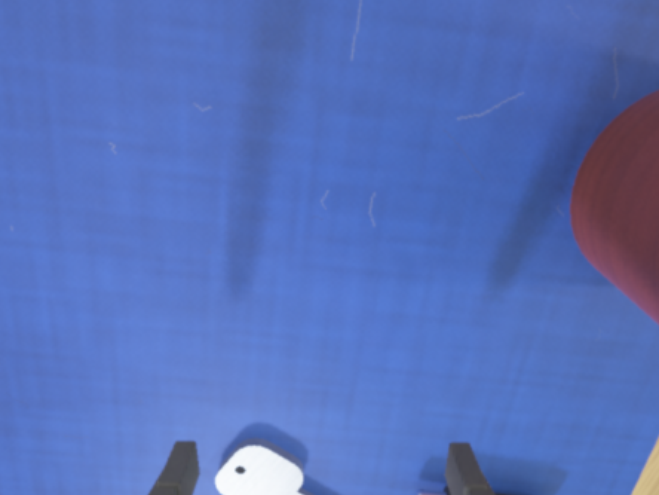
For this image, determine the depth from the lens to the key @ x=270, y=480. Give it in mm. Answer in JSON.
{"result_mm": 146}
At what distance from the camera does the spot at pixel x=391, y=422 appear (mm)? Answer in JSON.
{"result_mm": 143}
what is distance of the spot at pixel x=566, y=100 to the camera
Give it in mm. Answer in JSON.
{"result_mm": 110}
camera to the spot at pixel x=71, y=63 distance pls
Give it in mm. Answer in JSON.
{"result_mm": 106}
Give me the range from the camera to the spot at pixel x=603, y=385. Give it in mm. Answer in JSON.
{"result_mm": 139}
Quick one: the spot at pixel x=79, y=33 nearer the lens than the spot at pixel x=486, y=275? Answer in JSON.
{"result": true}
